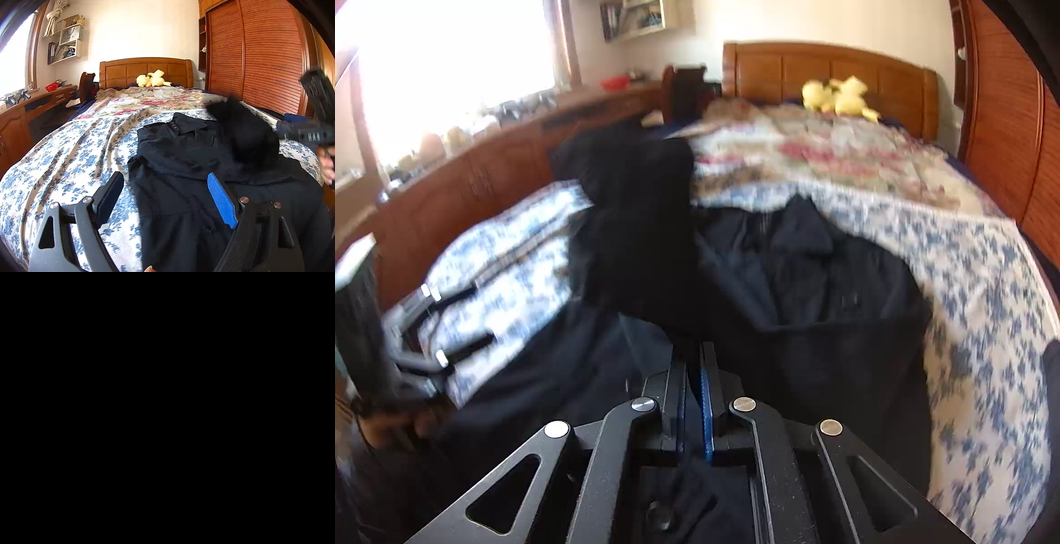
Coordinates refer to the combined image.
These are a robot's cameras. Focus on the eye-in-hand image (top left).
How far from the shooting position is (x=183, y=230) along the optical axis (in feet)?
0.484

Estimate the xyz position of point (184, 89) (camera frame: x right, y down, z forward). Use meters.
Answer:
(0.241, -0.667, 1.633)

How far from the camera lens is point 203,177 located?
0.270 meters

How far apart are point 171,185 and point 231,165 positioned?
0.174 meters

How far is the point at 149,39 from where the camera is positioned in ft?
5.131

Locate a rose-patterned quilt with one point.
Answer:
[151,100]

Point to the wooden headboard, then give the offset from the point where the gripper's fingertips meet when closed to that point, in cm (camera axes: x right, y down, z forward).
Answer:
(147, 71), offset (-28.9, -105.3, 158.7)

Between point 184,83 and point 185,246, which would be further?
point 184,83

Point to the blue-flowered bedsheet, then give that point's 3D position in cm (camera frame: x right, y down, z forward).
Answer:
(73, 150), at (-32.7, 4.0, 36.8)

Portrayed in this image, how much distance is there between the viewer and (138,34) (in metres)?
1.482

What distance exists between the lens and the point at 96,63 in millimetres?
1522

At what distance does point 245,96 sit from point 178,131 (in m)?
1.014

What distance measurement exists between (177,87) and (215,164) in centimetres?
154.7

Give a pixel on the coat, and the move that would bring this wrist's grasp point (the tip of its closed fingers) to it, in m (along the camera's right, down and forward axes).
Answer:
(188, 167), offset (0.053, 0.032, 0.161)

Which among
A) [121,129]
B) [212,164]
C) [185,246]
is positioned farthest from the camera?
[121,129]

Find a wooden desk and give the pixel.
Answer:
(31,104)

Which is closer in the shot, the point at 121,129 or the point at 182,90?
the point at 121,129

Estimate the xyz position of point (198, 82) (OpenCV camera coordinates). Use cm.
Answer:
(58.2, -100.7, 209.1)

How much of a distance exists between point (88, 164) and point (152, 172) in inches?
7.62

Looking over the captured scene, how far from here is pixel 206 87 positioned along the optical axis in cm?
172.6

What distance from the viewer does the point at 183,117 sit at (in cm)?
59.1

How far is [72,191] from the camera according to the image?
0.221 metres
